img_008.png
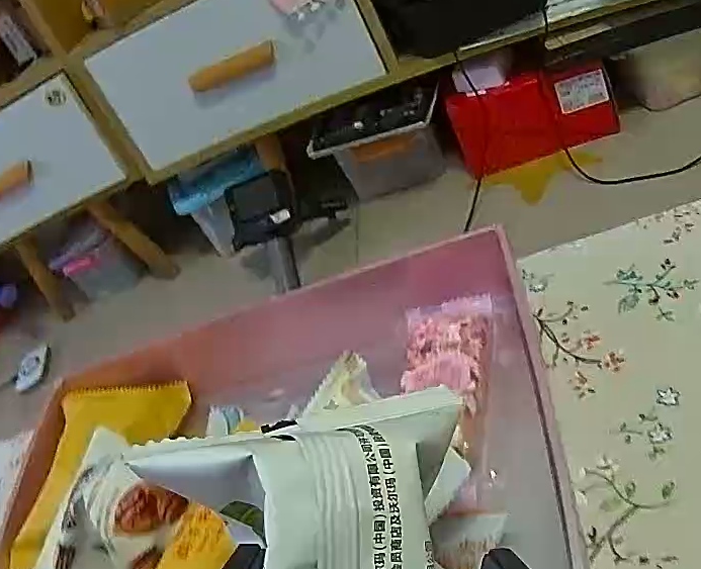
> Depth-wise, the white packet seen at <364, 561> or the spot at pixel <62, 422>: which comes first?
That's the white packet seen at <364, 561>.
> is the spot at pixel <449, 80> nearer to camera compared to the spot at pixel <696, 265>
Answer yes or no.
no
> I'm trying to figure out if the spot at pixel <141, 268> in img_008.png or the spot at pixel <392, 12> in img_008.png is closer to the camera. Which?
The spot at pixel <392, 12> in img_008.png is in front.
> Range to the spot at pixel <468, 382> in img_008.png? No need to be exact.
Its depth is about 0.29 metres.
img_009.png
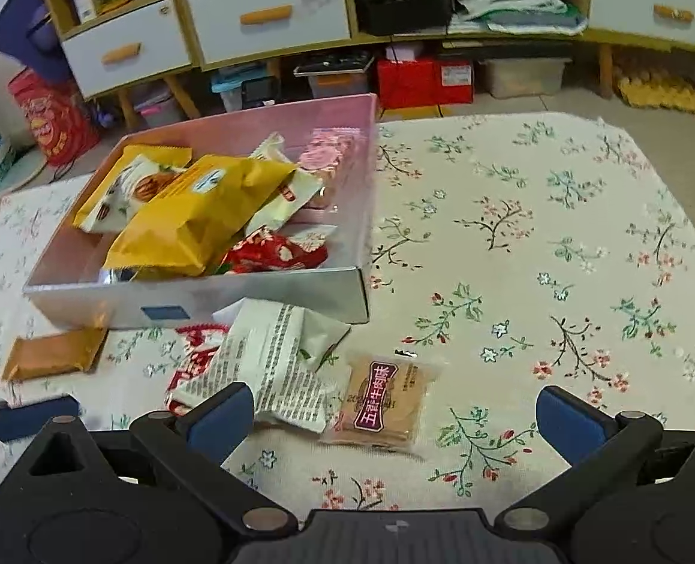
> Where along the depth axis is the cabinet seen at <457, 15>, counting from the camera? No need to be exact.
Roughly 0.85 metres from the viewpoint.
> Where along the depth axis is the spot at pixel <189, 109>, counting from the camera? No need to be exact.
Depth: 1.11 metres.
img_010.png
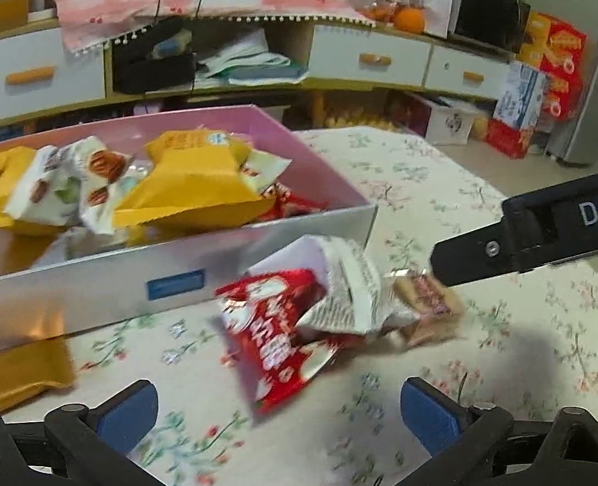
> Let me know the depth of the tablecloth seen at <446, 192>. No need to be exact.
Close to 0.40 metres.
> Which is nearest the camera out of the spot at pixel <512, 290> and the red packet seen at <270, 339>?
Going with the red packet seen at <270, 339>.
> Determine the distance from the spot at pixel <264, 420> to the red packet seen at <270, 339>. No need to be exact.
Around 0.04 metres, point to point.
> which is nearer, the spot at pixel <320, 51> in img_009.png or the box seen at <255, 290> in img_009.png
The box seen at <255, 290> in img_009.png is closer to the camera.
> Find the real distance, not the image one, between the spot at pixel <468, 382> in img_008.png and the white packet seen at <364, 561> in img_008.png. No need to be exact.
Roughly 0.18 metres.
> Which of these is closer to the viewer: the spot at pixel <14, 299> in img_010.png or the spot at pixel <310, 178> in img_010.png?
The spot at pixel <14, 299> in img_010.png is closer.
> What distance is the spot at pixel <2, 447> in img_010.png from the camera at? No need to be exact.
I'd say 0.06 metres.
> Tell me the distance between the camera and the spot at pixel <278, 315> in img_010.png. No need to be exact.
Approximately 0.18 metres.
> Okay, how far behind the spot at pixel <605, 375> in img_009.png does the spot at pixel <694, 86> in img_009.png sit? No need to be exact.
Roughly 0.76 metres farther from the camera.
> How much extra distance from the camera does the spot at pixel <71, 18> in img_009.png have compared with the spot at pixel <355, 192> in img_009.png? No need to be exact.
The spot at pixel <71, 18> in img_009.png sits 0.55 metres further back.
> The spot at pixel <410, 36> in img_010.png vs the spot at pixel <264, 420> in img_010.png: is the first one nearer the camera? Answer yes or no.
no
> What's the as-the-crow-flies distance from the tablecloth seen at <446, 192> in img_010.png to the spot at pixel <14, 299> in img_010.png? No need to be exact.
It comes to 0.38 metres.
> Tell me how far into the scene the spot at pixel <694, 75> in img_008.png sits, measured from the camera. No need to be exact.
It's about 0.98 metres away.
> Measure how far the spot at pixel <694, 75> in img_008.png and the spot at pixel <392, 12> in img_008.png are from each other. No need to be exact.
It's about 0.45 metres.
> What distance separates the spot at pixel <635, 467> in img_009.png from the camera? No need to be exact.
The camera is 0.06 metres from the spot at pixel <635, 467> in img_009.png.
